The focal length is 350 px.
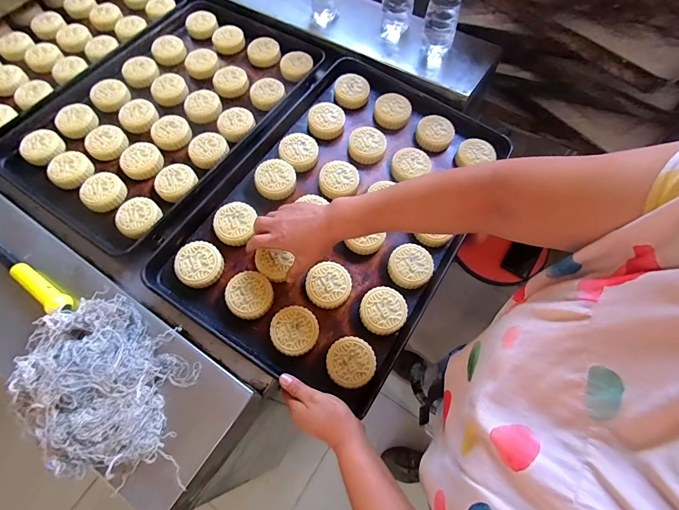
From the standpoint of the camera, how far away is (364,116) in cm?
71.8

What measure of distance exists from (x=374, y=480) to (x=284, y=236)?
0.312 m

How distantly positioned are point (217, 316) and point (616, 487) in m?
0.489

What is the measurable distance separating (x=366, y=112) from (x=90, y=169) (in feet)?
1.763

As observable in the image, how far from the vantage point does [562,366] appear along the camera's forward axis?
0.256 m

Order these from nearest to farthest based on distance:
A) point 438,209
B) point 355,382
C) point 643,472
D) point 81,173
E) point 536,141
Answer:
point 643,472, point 438,209, point 355,382, point 81,173, point 536,141

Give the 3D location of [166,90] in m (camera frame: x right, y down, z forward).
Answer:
(-0.359, -0.341, 0.735)

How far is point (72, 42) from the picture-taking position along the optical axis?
2.649ft

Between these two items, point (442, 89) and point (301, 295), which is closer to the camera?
point (301, 295)

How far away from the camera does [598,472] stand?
20.9cm

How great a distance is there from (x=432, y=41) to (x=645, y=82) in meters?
0.420

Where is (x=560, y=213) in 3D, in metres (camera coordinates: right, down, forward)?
(0.187, -0.035, 0.299)

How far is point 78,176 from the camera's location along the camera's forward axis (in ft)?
2.131

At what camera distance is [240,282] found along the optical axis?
0.543m

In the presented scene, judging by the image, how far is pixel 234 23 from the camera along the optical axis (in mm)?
843

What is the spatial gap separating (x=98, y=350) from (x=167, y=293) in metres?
0.126

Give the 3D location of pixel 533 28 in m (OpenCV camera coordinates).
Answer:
(0.446, -0.519, 0.812)

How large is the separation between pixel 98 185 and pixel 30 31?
56.6 centimetres

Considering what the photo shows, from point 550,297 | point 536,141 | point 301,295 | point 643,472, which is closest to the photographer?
point 643,472

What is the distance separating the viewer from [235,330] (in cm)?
53.5

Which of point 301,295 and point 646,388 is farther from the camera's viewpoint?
point 301,295

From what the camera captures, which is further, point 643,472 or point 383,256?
point 383,256

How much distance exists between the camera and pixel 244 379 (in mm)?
522
